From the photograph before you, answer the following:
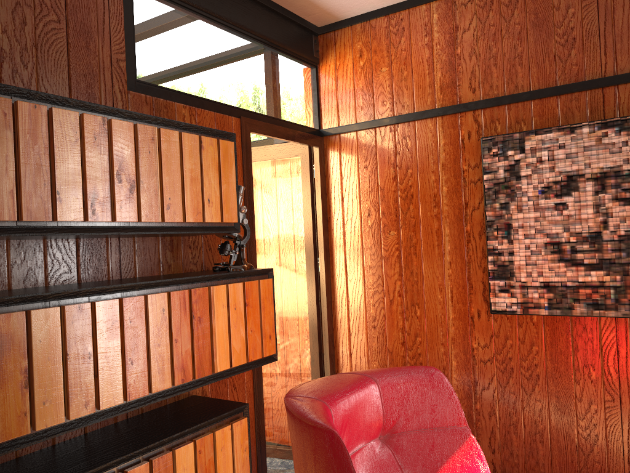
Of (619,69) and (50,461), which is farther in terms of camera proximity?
(619,69)

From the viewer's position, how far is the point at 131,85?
2.11 metres

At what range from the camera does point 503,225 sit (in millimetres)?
2641

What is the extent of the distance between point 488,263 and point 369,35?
143 centimetres

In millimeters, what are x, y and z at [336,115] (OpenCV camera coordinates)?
(128, -709, 3199)

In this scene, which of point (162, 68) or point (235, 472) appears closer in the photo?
point (235, 472)

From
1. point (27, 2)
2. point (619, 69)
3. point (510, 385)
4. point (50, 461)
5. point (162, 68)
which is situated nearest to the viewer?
point (50, 461)

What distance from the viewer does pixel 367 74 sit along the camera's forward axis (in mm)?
3085

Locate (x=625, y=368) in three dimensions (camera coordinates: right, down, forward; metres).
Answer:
(1.38, 0.58, 2.42)

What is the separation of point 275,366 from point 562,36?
7.73 ft

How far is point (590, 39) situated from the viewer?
2470 mm

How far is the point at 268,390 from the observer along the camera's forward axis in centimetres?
336

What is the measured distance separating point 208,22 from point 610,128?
6.07 feet

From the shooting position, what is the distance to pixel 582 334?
251 centimetres

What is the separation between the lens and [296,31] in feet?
10.1

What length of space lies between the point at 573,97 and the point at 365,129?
1071 mm

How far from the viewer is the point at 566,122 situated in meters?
2.53

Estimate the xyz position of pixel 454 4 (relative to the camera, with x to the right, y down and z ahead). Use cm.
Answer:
(72, -120, 281)

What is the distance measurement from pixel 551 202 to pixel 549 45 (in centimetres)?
74

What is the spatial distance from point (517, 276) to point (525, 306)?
145 mm

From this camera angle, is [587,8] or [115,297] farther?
[587,8]

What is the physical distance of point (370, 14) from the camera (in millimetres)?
3050

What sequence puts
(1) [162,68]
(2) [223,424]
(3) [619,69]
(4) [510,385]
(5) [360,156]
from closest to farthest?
(2) [223,424], (1) [162,68], (3) [619,69], (4) [510,385], (5) [360,156]
